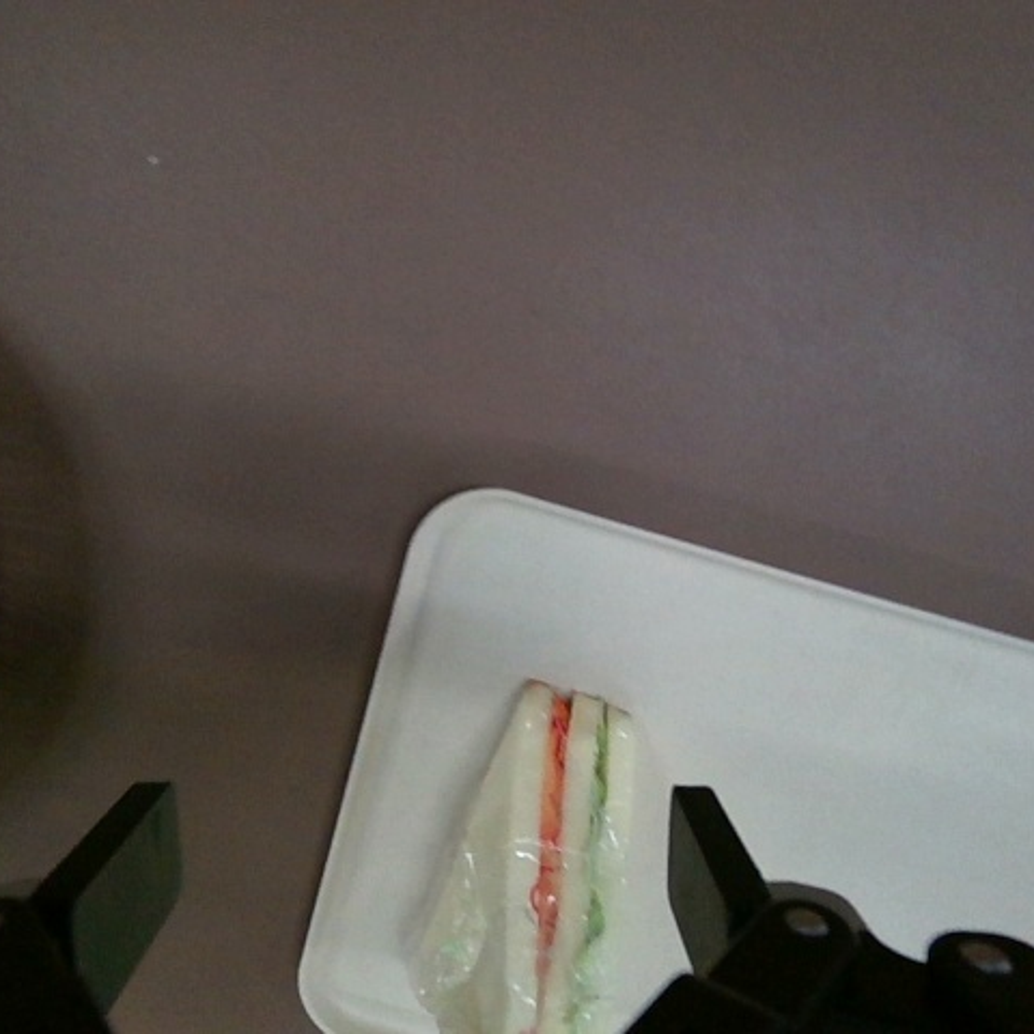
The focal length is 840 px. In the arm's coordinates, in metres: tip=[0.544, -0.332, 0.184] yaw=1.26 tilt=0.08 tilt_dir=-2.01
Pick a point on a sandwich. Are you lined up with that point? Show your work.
Sandwich: at (543, 884)
Spot straight below the gripper: (496, 588)
Gap right in the image ~ 0.021 m
Gap up in the image ~ -0.105 m
Image right, in the arm's axes = (cos(yaw), sin(yaw)) = (cos(1.26), sin(1.26)) = (0.306, 0.952)
Image up, in the arm's axes = (-sin(yaw), cos(yaw)) = (-0.952, 0.306)
Move = gap right * image right + gap up * image up = 0.021 * (0.306, 0.952) + (-0.105) * (-0.952, 0.306) = (0.106, -0.012) m
Goal = tip + move = (0.544, -0.332) + (0.106, -0.012) = (0.650, -0.344) m
Distance to move = sqrt(0.106**2 + (-0.012)**2) = 0.107 m
Lined up (within 0.02 m)? 0.107 >= 0.02, so no
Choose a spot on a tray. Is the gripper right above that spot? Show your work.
Tray: at (875, 733)
Spot straight below the gripper: (496, 588)
Gap right in the image ~ 0.156 m
Gap up in the image ~ -0.060 m
Image right, in the arm's axes = (cos(yaw), sin(yaw)) = (cos(1.26), sin(1.26)) = (0.306, 0.952)
Image up, in the arm's axes = (-sin(yaw), cos(yaw)) = (-0.952, 0.306)
Move = gap right * image right + gap up * image up = 0.156 * (0.306, 0.952) + (-0.060) * (-0.952, 0.306) = (0.105, 0.130) m
Goal = tip + move = (0.544, -0.332) + (0.105, 0.130) = (0.649, -0.202) m
Distance to move = sqrt(0.105**2 + 0.130**2) = 0.167 m
Lined up (within 0.02 m)? 0.167 >= 0.02, so no
